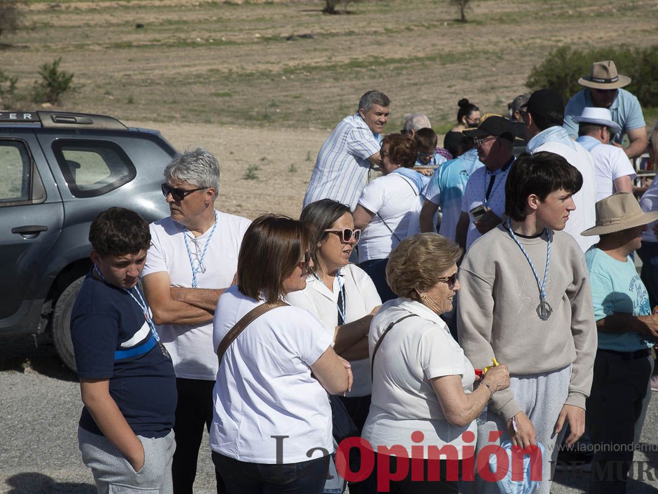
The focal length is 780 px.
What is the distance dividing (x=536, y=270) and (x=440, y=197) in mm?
2304

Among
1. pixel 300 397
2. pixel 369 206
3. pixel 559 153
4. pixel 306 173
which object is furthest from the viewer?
pixel 306 173

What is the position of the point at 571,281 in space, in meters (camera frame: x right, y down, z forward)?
(1.10, 0.16, 3.53)

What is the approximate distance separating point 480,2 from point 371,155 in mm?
58833

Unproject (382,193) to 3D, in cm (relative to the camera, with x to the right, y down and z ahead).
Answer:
(39, -39, 567)

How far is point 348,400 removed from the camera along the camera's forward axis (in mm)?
3587

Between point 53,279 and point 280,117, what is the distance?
20277mm

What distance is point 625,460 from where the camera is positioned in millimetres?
4041

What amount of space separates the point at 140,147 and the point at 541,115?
126 inches

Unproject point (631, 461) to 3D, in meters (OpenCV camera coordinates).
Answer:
(1.60, 1.13, 4.11)

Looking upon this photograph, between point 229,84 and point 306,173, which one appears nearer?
point 306,173

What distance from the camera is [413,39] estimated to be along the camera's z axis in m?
45.0

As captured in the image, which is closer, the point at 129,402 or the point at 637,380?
the point at 129,402

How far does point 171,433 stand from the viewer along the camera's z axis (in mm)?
3135

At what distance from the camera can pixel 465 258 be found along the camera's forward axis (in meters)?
3.45

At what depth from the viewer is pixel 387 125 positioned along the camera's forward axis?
76.6ft

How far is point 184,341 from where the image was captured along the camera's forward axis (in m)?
3.73

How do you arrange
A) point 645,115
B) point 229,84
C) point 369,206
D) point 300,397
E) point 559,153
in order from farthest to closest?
1. point 229,84
2. point 645,115
3. point 369,206
4. point 559,153
5. point 300,397

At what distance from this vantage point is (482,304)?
3416mm

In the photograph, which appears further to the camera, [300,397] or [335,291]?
[335,291]

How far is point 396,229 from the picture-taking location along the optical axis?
5.76 metres

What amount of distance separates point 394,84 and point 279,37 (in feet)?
46.9

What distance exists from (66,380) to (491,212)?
3.65 meters
